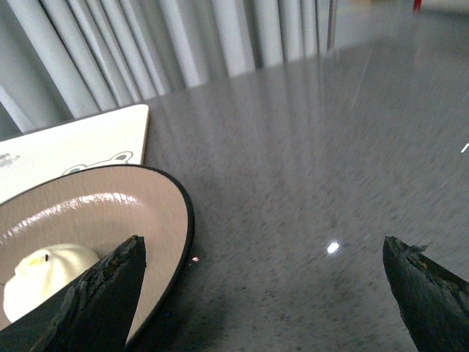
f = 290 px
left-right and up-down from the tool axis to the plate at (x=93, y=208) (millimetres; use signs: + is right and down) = [-144, 94]
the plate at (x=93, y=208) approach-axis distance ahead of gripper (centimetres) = 15.0
